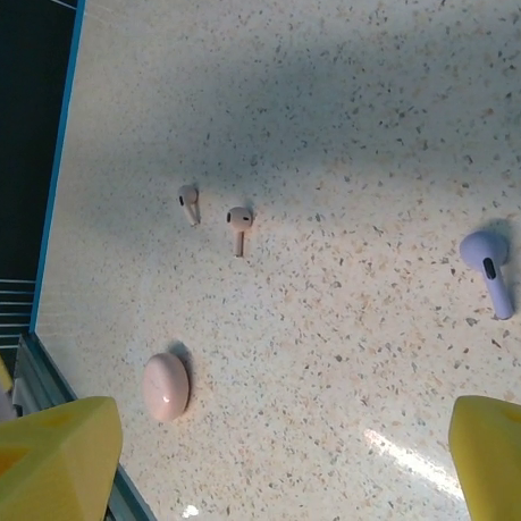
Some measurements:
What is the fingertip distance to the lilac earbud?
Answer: The straight-line distance between the gripper tips and the lilac earbud is 105 mm.
